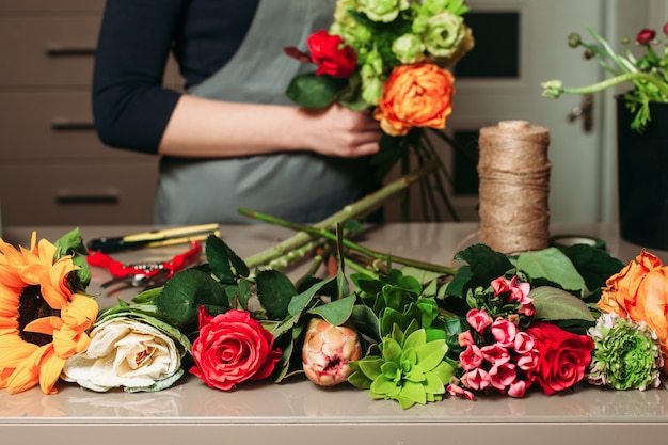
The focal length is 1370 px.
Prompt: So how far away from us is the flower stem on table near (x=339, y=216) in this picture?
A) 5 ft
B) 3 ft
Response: A)

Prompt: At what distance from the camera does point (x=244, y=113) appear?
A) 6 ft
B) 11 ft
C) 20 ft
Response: A)

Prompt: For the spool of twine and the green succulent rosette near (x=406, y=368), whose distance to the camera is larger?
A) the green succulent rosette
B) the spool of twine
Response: B)

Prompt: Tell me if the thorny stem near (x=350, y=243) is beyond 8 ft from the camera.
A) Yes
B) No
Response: B)

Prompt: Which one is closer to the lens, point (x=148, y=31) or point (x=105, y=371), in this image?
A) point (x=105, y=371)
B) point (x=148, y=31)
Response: A)

